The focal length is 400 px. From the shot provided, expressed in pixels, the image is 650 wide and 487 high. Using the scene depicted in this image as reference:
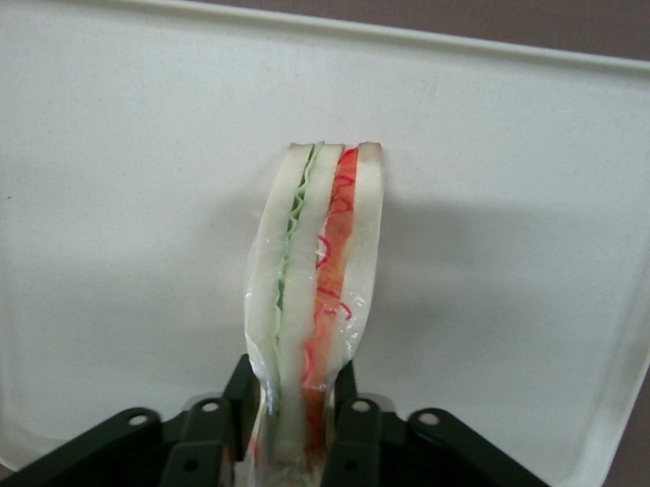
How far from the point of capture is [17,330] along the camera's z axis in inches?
8.64

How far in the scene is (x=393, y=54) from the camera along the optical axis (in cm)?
18.3

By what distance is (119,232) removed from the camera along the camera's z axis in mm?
205

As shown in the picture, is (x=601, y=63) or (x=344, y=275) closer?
(x=344, y=275)

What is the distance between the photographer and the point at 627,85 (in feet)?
0.61

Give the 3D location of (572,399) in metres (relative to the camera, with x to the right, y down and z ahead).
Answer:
(0.146, 0.090, 0.234)

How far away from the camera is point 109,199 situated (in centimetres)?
20.0

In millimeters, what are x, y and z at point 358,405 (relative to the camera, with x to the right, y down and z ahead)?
(9, 47, 117)

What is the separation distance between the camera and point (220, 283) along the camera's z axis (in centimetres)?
21.3

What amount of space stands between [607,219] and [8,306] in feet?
1.07

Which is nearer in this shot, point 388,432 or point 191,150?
point 388,432

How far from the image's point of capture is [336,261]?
0.469 ft

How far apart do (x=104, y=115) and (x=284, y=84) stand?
0.09 m

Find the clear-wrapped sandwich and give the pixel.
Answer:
[316, 294]

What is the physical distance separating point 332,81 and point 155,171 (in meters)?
0.10

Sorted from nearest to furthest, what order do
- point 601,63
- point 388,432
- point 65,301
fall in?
point 388,432
point 601,63
point 65,301

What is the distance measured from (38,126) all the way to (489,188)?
224 mm

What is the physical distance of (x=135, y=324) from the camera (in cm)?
21.9
